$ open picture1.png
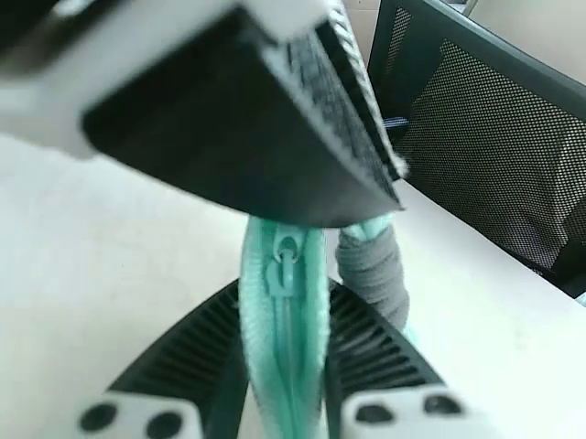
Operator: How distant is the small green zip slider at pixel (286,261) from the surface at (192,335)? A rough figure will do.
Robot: It's about 0.03 m.
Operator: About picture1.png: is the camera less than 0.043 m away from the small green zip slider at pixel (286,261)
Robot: No.
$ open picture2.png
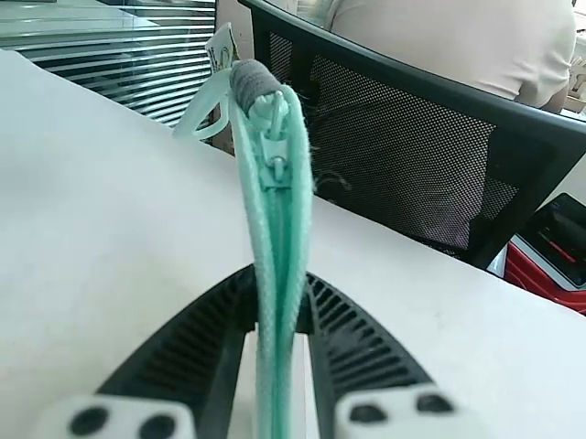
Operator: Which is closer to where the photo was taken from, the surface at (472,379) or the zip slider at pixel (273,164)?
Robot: That would be the zip slider at pixel (273,164).
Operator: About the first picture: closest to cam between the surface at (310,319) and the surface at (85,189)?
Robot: Pretty sure it's the surface at (310,319).
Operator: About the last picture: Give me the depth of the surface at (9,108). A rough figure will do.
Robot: 0.48 m from the camera.
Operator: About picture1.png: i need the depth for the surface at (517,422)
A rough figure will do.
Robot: The depth is 0.34 m.
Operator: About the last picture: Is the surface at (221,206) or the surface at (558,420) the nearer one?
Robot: The surface at (558,420) is closer to the camera.
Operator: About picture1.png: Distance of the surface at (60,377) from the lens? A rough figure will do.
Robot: That's 0.24 m.
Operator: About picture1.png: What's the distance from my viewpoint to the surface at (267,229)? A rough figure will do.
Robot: 0.11 m, roughly.
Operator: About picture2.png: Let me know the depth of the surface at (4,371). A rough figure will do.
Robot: Approximately 0.25 m.
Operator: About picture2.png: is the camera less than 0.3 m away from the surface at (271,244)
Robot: Yes.
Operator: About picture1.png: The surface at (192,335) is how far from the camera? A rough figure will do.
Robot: I'd say 0.10 m.
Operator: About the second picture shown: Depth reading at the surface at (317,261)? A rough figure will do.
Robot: It's 0.41 m away.
